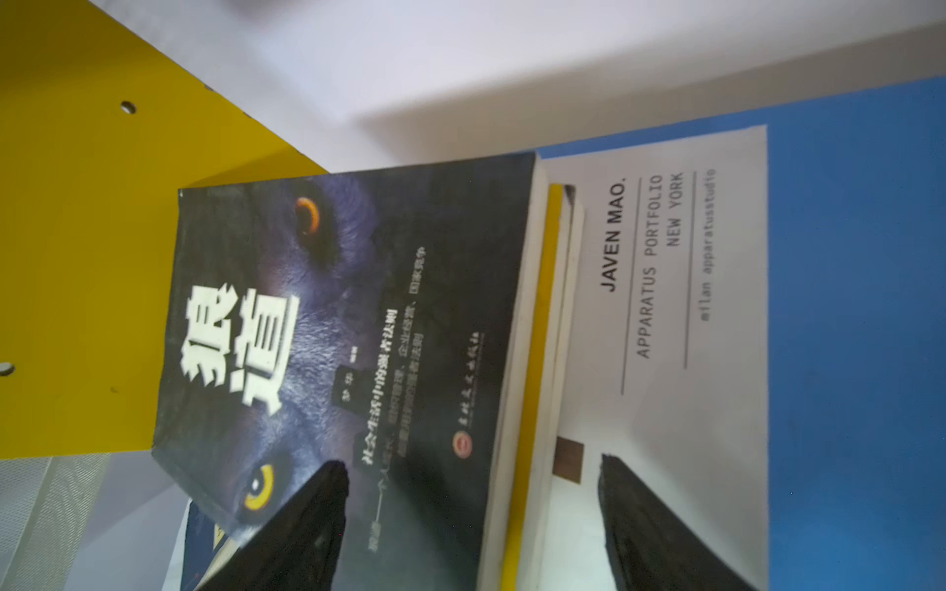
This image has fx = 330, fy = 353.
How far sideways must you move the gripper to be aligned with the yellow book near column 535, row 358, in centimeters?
2.1 cm right

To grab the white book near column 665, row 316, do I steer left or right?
right

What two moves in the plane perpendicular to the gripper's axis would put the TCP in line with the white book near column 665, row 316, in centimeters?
6.9 cm right; 2.8 cm up

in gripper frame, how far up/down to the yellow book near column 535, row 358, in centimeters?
2.5 cm up

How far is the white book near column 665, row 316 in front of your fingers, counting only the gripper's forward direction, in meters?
approx. 0.034 m

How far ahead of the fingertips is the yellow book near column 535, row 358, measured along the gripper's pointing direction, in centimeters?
approx. 1.8 cm

